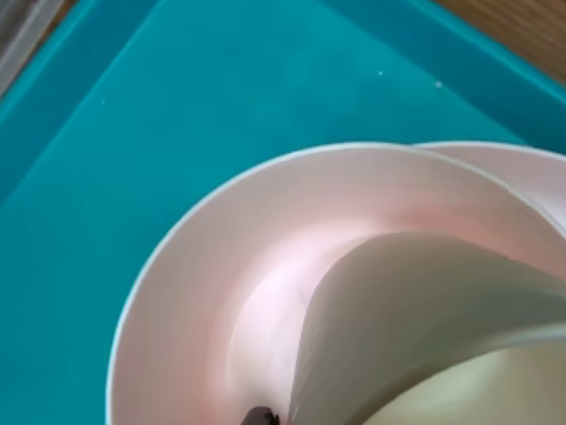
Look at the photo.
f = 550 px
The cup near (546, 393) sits 13 centimetres from the camera.
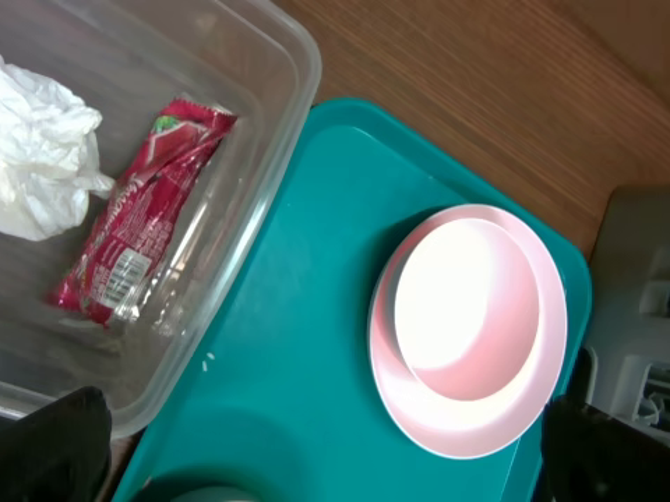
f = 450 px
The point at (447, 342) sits 34 centimetres from the camera.
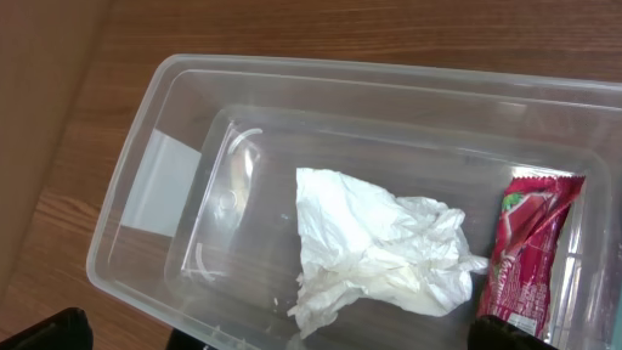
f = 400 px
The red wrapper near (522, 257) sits 26 centimetres from the camera.
